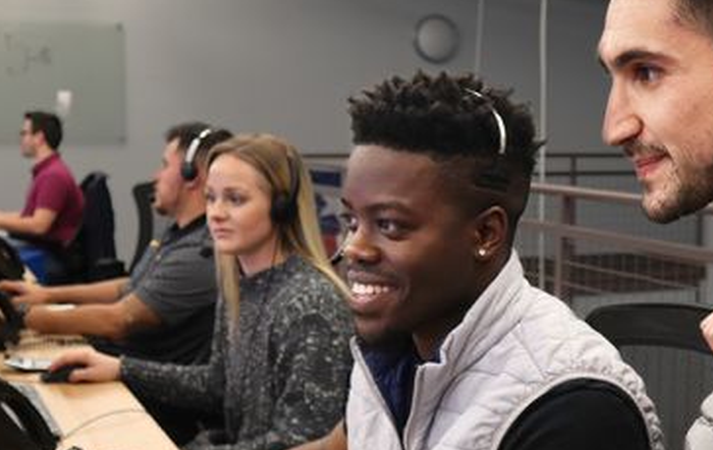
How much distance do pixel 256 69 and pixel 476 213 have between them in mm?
9690

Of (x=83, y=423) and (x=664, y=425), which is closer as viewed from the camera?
(x=664, y=425)

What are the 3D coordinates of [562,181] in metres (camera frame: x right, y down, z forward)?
(1.92, -0.41, 11.60)

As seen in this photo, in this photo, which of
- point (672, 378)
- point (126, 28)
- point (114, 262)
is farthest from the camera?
point (126, 28)

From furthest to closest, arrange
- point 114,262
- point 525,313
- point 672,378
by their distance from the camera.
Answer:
point 114,262, point 672,378, point 525,313

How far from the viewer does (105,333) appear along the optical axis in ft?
11.4

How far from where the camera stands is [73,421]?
2.64 meters

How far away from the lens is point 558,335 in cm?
140

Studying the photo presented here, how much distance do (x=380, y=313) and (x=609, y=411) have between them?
0.35m

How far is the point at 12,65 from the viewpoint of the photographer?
403 inches

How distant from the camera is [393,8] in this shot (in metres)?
11.5

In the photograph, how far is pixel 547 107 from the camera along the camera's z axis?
11949mm

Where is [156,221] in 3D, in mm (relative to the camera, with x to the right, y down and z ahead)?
(-1065, -12, 6990)

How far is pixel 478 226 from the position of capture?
4.96 feet

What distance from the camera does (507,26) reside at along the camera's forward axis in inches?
472

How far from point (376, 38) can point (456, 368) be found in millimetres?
10219

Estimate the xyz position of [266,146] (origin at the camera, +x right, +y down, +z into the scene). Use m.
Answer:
(-0.20, -0.17, 2.90)

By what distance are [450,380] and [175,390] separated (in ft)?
5.44

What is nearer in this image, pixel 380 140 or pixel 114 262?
pixel 380 140

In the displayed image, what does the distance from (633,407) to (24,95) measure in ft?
31.0

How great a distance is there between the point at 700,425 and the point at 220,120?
10214 mm

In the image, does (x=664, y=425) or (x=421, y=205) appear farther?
(x=664, y=425)

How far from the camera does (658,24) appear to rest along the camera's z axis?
109 cm
